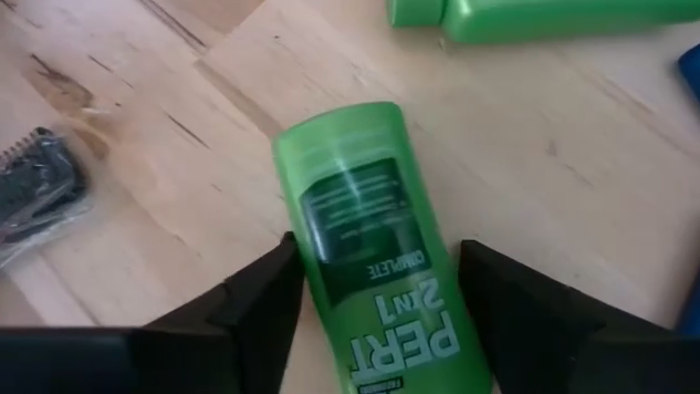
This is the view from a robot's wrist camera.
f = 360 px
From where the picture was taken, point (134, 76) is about 115 mm away.
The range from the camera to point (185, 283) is 103 mm.
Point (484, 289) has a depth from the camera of 87 mm.
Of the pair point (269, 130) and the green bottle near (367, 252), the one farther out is point (269, 130).
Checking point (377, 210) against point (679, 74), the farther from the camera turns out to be point (679, 74).
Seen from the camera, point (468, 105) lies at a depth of 109 mm.
